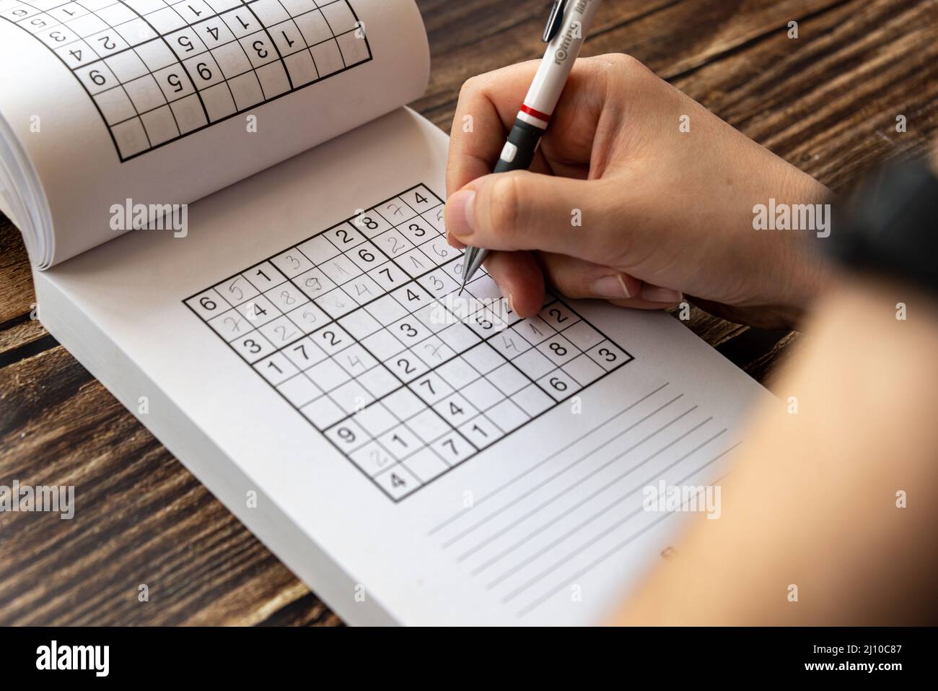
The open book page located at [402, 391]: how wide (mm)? 139
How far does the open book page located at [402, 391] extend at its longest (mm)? 195
